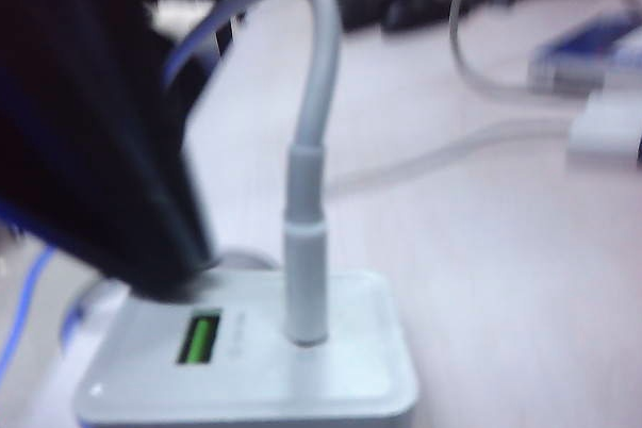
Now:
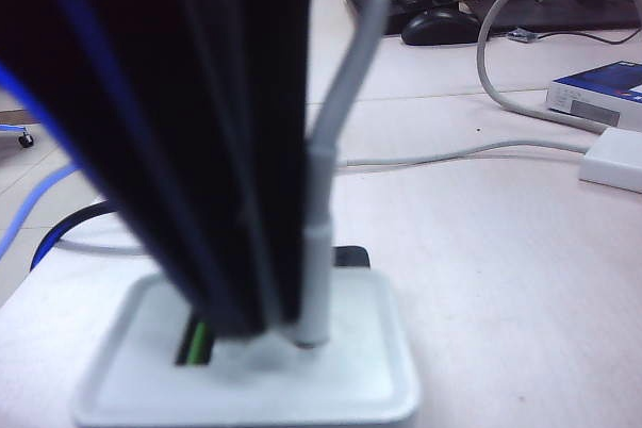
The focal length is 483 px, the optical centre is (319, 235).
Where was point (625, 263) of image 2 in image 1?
[615, 245]
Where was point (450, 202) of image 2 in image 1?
[439, 205]
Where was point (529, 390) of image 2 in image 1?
[526, 398]
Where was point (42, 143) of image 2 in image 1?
hidden
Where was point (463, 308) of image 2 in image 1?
[458, 319]
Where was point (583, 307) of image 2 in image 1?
[575, 300]
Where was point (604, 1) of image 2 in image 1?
out of view
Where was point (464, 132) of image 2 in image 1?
[449, 123]
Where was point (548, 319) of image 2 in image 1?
[541, 320]
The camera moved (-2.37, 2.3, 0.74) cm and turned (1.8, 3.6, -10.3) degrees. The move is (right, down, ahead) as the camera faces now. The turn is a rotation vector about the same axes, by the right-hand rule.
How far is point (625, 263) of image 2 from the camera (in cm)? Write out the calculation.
Match in image 1: (615, 245)
Lens distortion: small
Without the rotation = (615, 245) rotated by (-1.8, -3.6, 10.3) degrees = (568, 308)
Parallax in x = 568 − 625 = -57 px
Pixels from centre = 568 − 319 = 249 px
Depth = (focal length × move right − pixels from centre × move ahead) / parallax = (483 × (-2.37) − 249 × 0.74) / (-57) = (-1144.71 − 184.26) / (-57) = -1328.97 / (-57) = 23.3 cm
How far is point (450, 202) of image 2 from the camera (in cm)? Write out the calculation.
Match in image 1: (439, 205)
Lens distortion: small
Without the rotation = (439, 205) rotated by (-1.8, -3.6, 10.3) degrees = (409, 239)
Parallax in x = 409 − 450 = -41 px
Pixels from centre = 409 − 319 = 90 px
Depth = (focal length × move right − pixels from centre × move ahead) / parallax = (483 × (-2.37) − 90 × 0.74) / (-41) = (-1144.71 − 66.6) / (-41) = -1211.31 / (-41) = 29.5 cm
